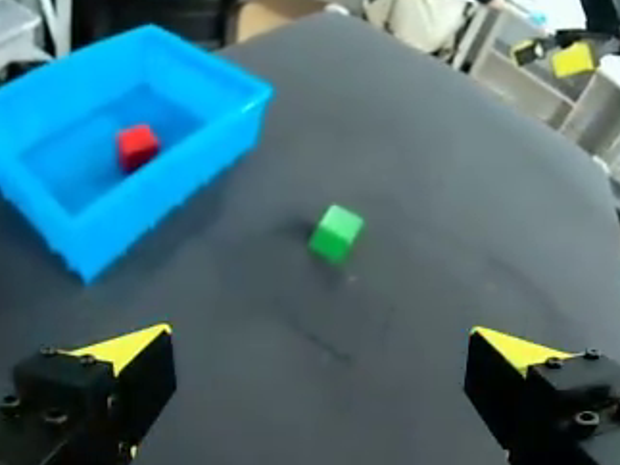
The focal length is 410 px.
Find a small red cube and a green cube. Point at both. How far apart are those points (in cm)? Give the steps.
Small red cube: pixel (139, 146), depth ≈ 31.1 cm
Green cube: pixel (338, 227), depth ≈ 32.5 cm
Gap across the image ≈ 17.7 cm
Depth gap = 32.5 − 31.1 = 1.4 cm
Total distance = √(gap across the image² + depth gap²) = √(17.7² + 1.4²) = 17.8 cm
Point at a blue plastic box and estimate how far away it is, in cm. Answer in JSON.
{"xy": [45, 131], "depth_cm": 31.3}
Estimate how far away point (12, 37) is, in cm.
102.0
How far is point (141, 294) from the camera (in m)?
0.254
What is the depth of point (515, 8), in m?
2.144
